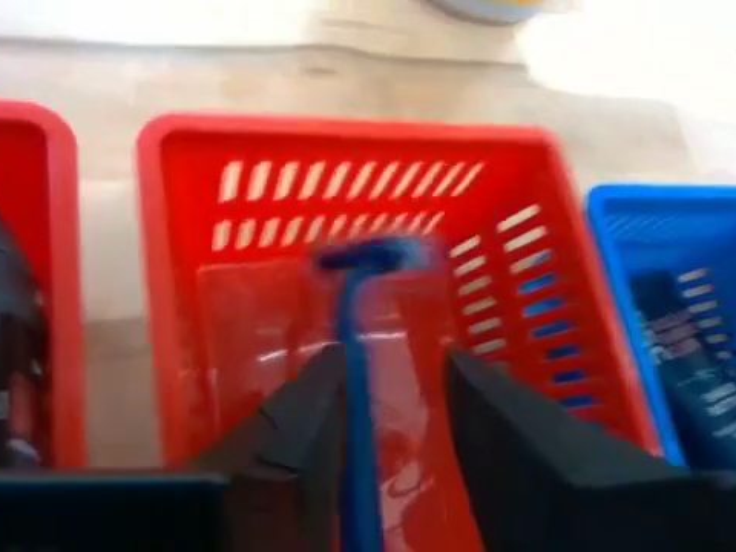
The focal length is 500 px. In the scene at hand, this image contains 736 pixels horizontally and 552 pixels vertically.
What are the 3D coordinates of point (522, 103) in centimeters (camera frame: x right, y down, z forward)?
(7.5, -8.5, 24.7)

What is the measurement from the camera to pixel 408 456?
15.7cm

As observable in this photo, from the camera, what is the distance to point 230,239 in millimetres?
141

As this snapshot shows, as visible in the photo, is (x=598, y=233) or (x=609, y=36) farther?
(x=609, y=36)

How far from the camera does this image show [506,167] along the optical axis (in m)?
0.149

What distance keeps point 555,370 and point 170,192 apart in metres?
0.116

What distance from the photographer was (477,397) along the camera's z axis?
0.083 m

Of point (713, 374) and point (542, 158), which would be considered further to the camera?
point (713, 374)

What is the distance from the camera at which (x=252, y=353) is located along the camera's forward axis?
0.476 ft

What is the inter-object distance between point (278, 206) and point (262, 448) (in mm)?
84

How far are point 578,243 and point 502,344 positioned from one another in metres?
0.042

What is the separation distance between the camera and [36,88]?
0.145m

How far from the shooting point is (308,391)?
8.1 cm

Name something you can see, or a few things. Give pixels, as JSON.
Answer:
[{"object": "thin blue razor stick", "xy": [359, 414]}]

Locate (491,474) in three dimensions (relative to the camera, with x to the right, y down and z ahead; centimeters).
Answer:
(1.9, 3.1, 7.9)

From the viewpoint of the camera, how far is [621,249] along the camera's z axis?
19.4cm

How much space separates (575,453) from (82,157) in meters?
0.150

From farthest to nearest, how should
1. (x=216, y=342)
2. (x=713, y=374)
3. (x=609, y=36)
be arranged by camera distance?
1. (x=609, y=36)
2. (x=713, y=374)
3. (x=216, y=342)
